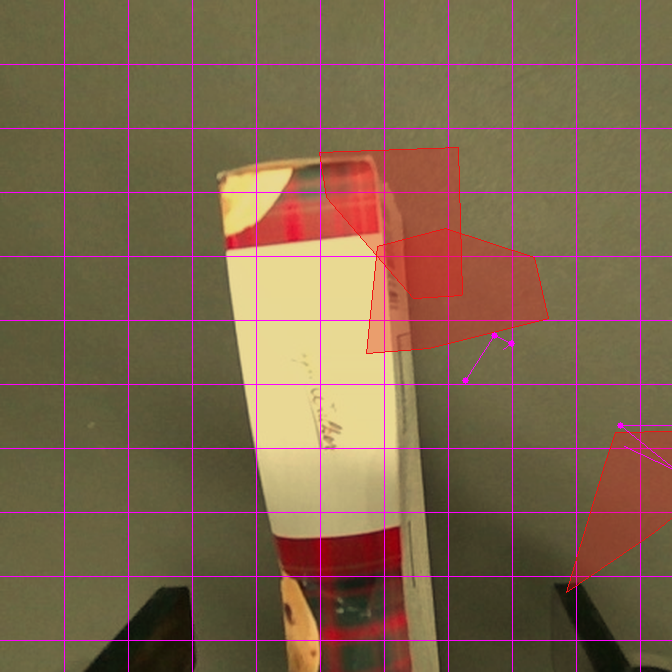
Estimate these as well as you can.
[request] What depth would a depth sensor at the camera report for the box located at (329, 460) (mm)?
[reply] 152
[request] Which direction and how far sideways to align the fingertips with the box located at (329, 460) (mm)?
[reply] left: 8
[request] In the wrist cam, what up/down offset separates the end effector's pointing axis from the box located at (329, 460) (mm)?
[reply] up: 36
